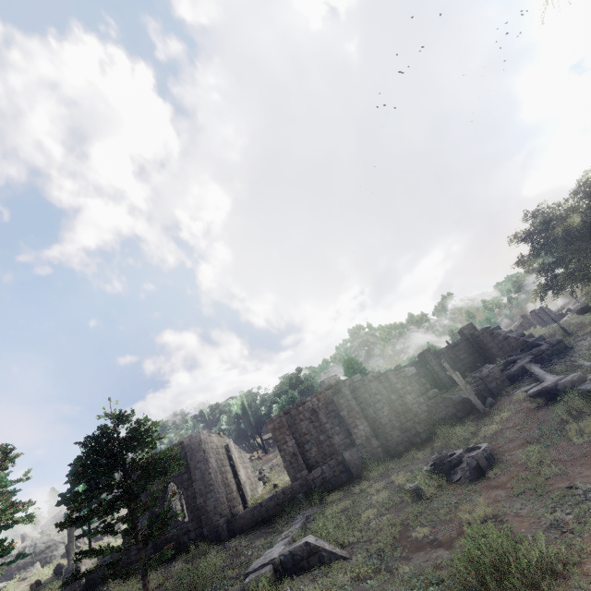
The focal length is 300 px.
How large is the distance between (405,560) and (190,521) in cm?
1645

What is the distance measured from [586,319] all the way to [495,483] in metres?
23.5

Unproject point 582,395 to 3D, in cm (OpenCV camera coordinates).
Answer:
(1192, 416, 1228)

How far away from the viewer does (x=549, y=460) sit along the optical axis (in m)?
9.98

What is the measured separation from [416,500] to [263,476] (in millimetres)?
25892

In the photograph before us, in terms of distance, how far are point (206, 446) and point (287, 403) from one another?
98.9 feet

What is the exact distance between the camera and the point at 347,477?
19172mm

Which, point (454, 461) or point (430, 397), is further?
point (430, 397)

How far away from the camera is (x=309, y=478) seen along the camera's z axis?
19438 millimetres

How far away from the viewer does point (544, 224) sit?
62.2 ft

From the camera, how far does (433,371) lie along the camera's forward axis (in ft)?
95.1

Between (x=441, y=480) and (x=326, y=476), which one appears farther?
(x=326, y=476)

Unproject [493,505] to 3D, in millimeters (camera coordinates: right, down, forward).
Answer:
(6101, 6471, 9102)

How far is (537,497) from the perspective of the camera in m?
8.46

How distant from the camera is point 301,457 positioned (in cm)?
2006

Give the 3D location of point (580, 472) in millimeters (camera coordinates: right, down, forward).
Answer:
(8330, 5171, 8641)

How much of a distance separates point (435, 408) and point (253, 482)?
18.8 m

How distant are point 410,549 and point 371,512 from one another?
3.99 metres

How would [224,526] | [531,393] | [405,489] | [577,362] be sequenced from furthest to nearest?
1. [224,526]
2. [577,362]
3. [531,393]
4. [405,489]

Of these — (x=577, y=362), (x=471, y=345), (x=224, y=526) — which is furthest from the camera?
(x=471, y=345)

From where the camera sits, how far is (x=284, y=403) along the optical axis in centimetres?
4975

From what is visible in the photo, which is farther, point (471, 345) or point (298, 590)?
point (471, 345)

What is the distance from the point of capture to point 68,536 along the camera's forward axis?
25.0 m
